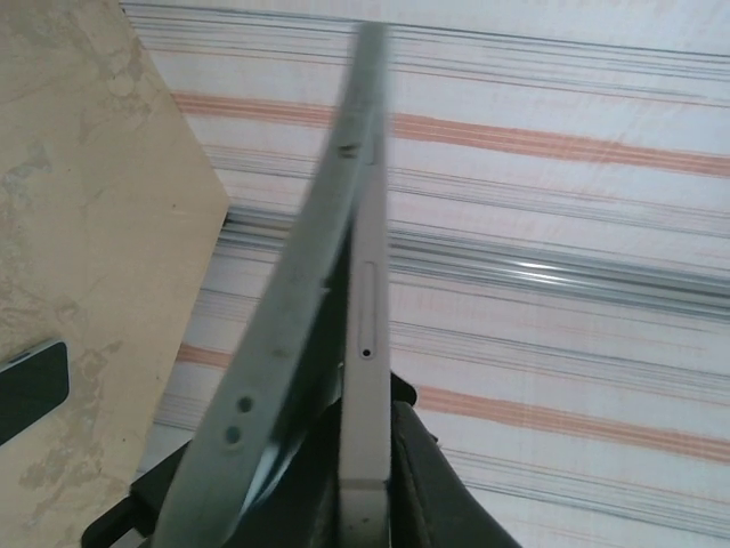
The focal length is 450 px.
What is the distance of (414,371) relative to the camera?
748 millimetres

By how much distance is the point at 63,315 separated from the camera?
453mm

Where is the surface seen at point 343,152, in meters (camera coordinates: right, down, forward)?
(-0.004, -0.027, 0.101)

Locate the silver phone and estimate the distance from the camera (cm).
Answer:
(367, 331), 8.1 cm

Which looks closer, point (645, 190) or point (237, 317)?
point (645, 190)

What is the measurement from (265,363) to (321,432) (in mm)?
17

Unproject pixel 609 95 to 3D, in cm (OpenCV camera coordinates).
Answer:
(26.0, -18.3, 45.9)

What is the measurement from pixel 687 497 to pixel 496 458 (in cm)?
28.3

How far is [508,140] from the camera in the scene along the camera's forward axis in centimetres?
54.7

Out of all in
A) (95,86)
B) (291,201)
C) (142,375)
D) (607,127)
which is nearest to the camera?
(95,86)

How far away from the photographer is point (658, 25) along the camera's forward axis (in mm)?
386

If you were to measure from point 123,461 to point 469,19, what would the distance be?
678mm

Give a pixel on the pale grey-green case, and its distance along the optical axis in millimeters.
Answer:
(268, 377), 74 millimeters

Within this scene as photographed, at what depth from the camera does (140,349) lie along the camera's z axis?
1.974ft

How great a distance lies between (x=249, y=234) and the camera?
0.847 metres

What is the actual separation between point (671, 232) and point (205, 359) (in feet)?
2.505

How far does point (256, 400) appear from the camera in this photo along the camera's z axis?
0.235ft

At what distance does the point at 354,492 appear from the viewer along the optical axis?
0.220ft

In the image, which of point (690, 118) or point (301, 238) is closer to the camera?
point (301, 238)
